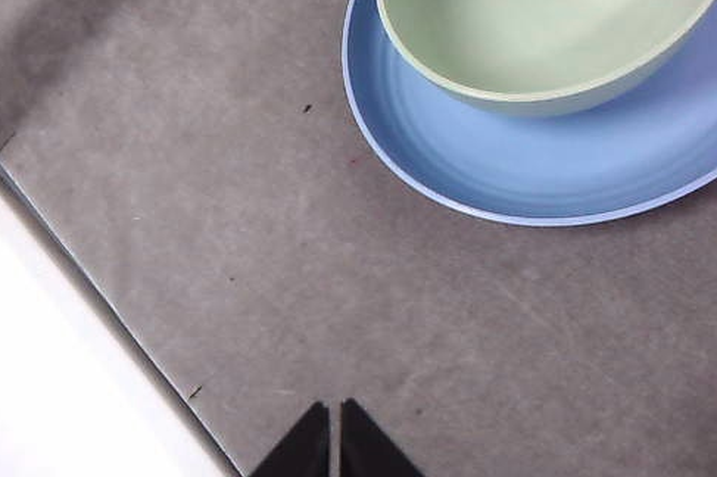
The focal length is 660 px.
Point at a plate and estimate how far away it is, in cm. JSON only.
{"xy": [632, 155], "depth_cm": 27.5}
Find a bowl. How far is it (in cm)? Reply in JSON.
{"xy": [536, 15], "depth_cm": 31.3}
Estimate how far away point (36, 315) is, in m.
0.380
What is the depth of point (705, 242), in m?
0.261
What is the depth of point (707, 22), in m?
0.275
